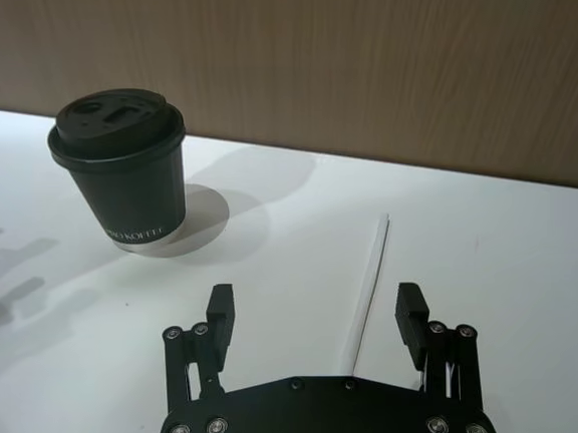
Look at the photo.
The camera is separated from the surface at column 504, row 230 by 35 cm.
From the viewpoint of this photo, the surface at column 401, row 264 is 31 cm away.
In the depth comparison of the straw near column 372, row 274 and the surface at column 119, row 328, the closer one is the surface at column 119, row 328.
